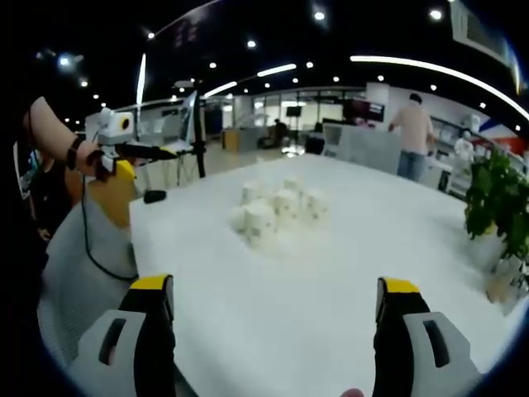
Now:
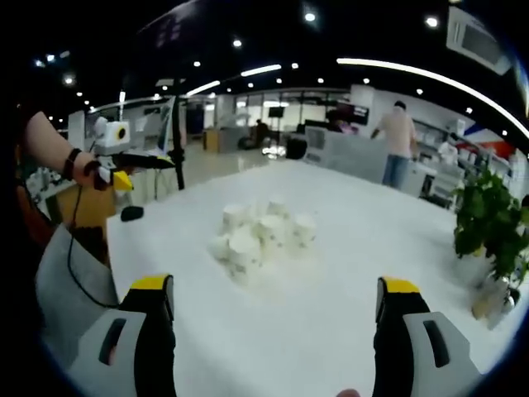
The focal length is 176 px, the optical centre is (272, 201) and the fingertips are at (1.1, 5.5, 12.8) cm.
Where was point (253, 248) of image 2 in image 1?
[268, 213]
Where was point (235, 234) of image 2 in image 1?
[252, 205]
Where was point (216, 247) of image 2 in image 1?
[234, 220]
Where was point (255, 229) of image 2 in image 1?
[272, 201]
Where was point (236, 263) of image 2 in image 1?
[252, 227]
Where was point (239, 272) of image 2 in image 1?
[254, 236]
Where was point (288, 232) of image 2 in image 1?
[302, 205]
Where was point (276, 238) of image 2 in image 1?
[291, 209]
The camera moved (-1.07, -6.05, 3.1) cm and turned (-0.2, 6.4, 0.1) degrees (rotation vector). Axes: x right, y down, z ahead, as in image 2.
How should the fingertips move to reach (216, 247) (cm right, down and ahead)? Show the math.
Match in image 1: (234, 220)
Lens distortion: too large to triangulate
Depth by eye ≈ 34.0 cm
Right of the camera ≈ -11.7 cm
Down from the camera ≈ 9.4 cm
From the fingertips = (right, down, depth) − fingertips = (-11.7, 9.4, 34.0) − (1.1, 5.5, 12.8) = (-12.8, 3.9, 21.2) cm
Between the fingers? no
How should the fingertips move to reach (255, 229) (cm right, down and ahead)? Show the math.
Match in image 1: (272, 201)
Lens distortion: small
With the camera's turn undone = (272, 201) rotated by (0.2, -6.4, -0.1) degrees = (252, 200)
Parallax in y = 200 − 229 = -29 px
Pixels from centre = 200 − 201 = -1 px
Depth = (focal length × move down − pixels from centre × move ahead) / parallax = (176 × (-6.05) − (-1) × 3.1) / (-29) = (-1064.8 − (-3.1)) / (-29) = -1061.7 / (-29) = 36.6 cm
Right of the camera = (x − centre x) × depth / focal length = (255 − 272) × 36.6 / 176 = -3.5 cm
Down from the camera = (y − centre y) × depth / focal length = (229 − 201) × 36.6 / 176 = 5.8 cm
From the fingertips = (right, down, depth) − fingertips = (-3.5, 5.8, 36.6) − (1.1, 5.5, 12.8) = (-4.6, 0.3, 23.8) cm
Between the fingers? no
